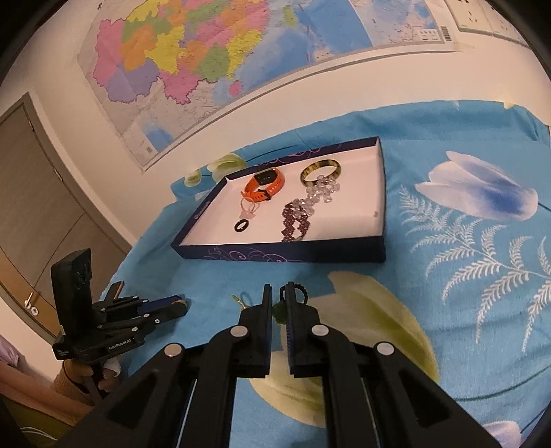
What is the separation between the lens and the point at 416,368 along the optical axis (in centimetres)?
5.1

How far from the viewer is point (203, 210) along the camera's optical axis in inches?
14.22

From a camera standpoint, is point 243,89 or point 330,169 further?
point 243,89

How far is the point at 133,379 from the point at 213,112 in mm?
499

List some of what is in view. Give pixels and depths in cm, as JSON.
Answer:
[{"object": "small green pendant", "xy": [278, 312], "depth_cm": 11.7}]

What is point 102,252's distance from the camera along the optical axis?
40.41 inches

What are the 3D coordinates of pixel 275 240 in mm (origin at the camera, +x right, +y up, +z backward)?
(-2, -2, -241)

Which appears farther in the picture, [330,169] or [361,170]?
[330,169]

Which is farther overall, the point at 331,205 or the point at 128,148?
the point at 128,148

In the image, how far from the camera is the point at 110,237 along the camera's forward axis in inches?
42.51

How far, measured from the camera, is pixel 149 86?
370 millimetres

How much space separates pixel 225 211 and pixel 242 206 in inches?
1.59

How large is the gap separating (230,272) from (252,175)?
0.676 feet

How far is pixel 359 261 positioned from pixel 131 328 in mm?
227

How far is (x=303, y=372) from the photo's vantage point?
0.07 meters

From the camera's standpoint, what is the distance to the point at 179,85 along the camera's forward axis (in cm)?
36.0

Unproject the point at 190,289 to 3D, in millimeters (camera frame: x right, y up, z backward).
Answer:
(-114, -67, -257)

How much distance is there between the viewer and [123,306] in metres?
0.21
